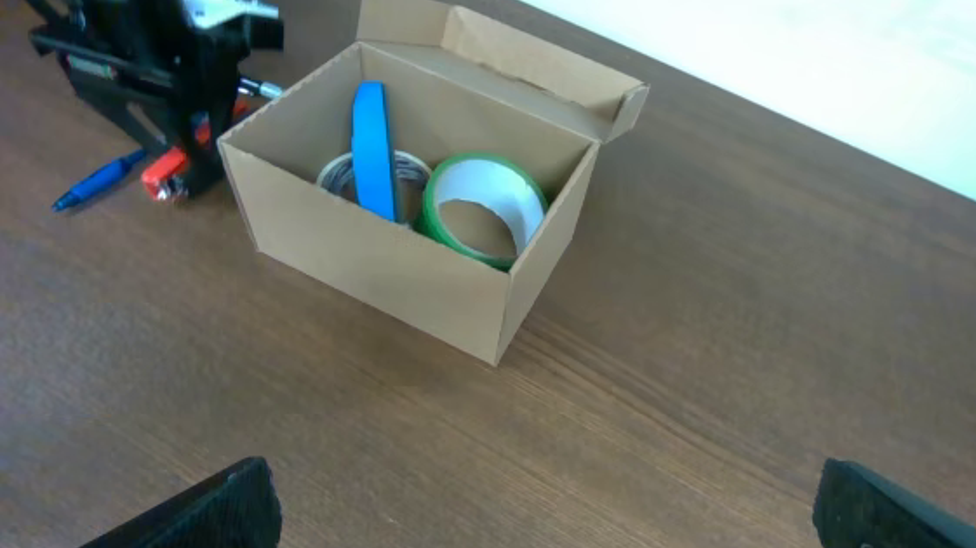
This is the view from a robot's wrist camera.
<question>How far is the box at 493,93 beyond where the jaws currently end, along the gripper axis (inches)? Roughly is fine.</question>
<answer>Roughly 14in.</answer>
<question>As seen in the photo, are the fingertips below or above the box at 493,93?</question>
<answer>The fingertips appear below the box at 493,93 in the photo.</answer>
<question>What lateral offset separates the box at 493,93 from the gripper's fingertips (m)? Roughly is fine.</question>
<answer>For the box at 493,93: 0.04m to the left.</answer>
